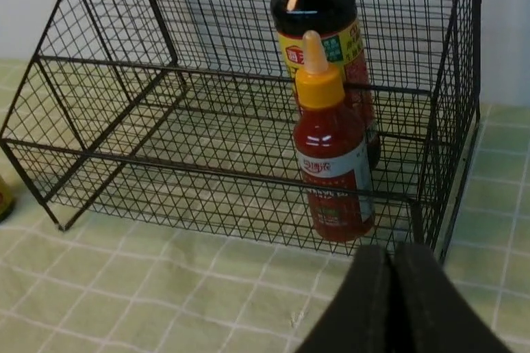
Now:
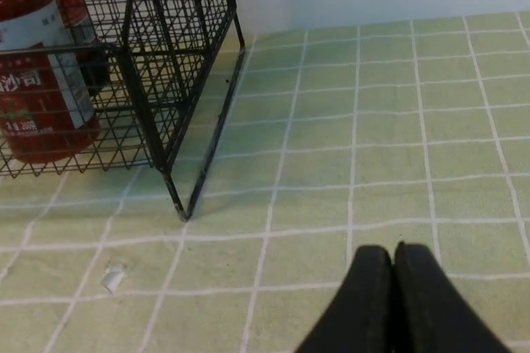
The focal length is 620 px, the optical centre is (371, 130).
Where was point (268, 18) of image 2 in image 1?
[503, 91]
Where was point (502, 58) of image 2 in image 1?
out of view
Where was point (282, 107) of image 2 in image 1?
[510, 199]
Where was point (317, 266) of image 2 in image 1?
out of view
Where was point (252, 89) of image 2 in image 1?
[483, 171]
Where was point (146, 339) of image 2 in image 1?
out of view
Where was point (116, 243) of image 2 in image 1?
hidden
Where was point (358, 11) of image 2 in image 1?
out of view
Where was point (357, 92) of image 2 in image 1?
out of view
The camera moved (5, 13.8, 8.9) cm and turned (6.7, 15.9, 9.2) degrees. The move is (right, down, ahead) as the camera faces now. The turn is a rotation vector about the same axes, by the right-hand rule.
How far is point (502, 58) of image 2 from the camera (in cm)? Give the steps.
In image 1: out of view, so can't triangulate
Depth ≈ 50.9 cm
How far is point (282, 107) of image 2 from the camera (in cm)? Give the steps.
In image 1: (510, 199)
Lens distortion: small
With the camera's turn undone = (510, 199) rotated by (-6.7, -15.9, -9.2) degrees = (352, 262)
Disparity in y = 262 − 107 = 155 px
Pixels from centre = 262 − 130 = 132 px
Depth = (focal length × move down − pixels from centre × move ahead) / disparity = (620 × 13.8 − 132 × 8.9) / 155 = (8556 − 1174.8) / 155 = 7381.2 / 155 = 47.6 cm
